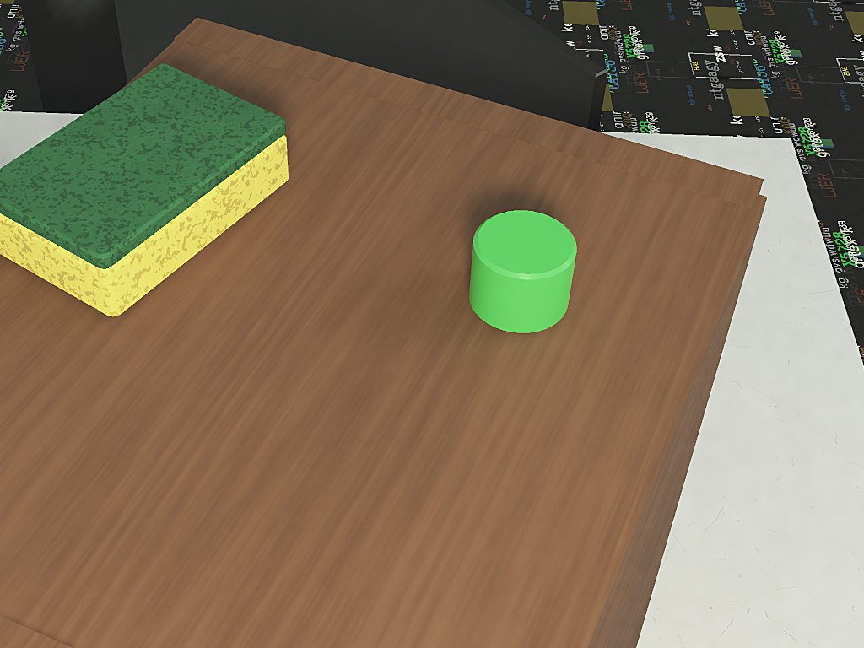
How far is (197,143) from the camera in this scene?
0.413 metres

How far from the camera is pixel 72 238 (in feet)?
1.241

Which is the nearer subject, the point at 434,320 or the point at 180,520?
the point at 180,520

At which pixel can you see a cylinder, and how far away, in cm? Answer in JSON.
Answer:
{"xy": [521, 271], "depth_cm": 37.8}

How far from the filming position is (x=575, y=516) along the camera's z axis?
0.346 meters

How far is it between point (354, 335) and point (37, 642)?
132 millimetres

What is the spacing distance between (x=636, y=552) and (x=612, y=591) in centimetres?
5.1

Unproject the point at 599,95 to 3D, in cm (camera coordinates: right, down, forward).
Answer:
(7.6, -10.4, 57.8)

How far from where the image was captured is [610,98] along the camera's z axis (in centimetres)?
241.9

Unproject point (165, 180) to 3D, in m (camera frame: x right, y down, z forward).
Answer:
(-0.084, -0.045, 0.399)

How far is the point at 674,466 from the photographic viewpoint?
0.437 meters

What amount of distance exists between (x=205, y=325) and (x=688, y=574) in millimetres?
614

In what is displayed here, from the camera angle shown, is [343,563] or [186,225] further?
[186,225]

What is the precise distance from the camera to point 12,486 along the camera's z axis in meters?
0.347

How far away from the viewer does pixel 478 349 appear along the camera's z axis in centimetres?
39.0

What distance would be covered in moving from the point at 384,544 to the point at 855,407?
791 mm

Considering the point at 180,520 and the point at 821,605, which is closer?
the point at 180,520

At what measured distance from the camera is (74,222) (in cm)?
38.3
